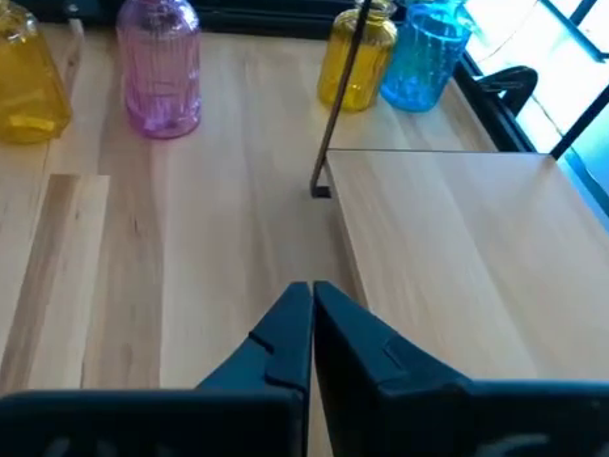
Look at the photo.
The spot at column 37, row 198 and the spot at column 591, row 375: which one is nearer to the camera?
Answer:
spot at column 591, row 375
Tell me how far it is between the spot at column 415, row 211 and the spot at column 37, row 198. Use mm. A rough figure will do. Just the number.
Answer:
273
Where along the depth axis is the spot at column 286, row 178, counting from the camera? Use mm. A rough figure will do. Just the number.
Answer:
358
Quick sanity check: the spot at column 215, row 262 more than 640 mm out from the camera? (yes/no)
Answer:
no
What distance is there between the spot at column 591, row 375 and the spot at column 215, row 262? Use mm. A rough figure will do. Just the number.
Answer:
237
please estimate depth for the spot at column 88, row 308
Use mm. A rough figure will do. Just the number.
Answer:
257
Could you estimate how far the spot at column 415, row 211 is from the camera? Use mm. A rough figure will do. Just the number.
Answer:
303
